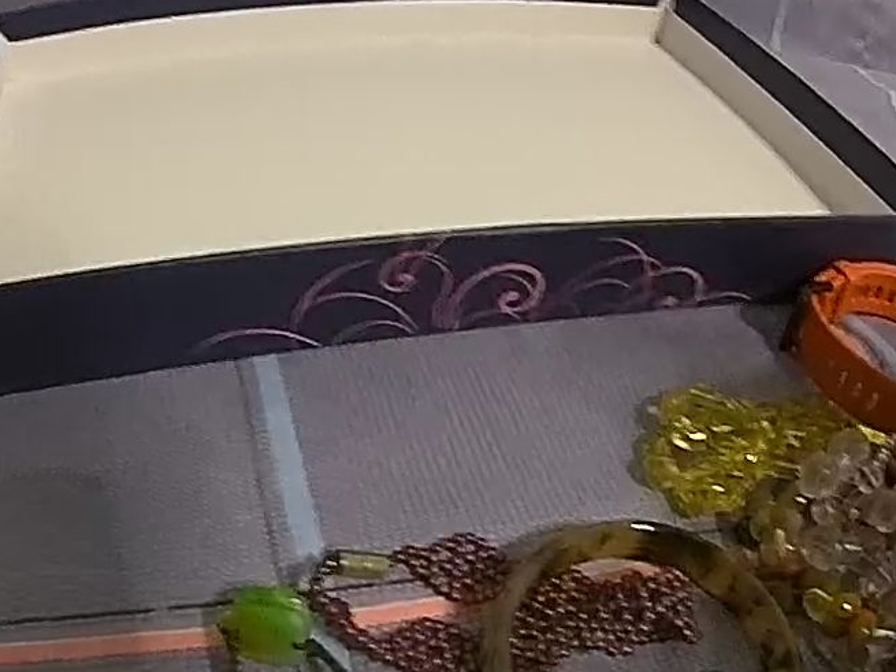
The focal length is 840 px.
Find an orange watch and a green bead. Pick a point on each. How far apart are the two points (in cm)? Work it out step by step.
Orange watch: at (869, 394), depth ≈ 17.8 cm
Green bead: at (261, 623), depth ≈ 14.3 cm
Gap in the image plane ≈ 15.2 cm
Depth gap = 17.8 − 14.3 = 3.5 cm
Straight-line distance = √(gap in the image plane² + depth gap²) = √(15.2² + 3.5²) = 15.6 cm
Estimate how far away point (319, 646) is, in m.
0.148
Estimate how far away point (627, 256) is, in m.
0.194
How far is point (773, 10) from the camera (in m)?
0.394
